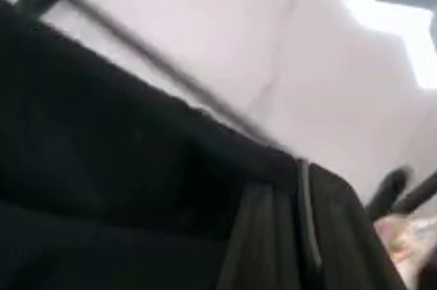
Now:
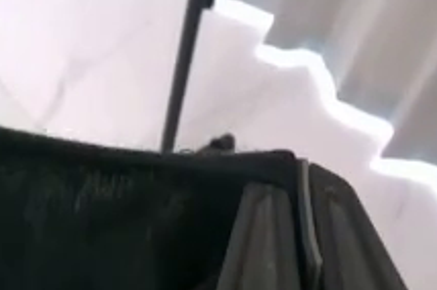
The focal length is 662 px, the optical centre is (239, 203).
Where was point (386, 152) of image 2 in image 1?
out of view
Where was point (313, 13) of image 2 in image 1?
out of view
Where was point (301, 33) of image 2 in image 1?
out of view
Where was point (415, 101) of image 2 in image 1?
out of view
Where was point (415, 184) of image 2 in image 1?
out of view
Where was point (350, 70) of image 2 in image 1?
out of view
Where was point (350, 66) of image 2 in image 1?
out of view
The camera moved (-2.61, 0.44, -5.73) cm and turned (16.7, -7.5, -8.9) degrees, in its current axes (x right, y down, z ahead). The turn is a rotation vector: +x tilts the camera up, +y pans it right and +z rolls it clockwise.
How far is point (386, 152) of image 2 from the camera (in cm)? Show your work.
Match in image 1: out of view, so can't triangulate
Depth ≈ 147.4 cm
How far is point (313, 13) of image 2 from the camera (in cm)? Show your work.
Match in image 1: out of view, so can't triangulate
Depth ≈ 150.5 cm
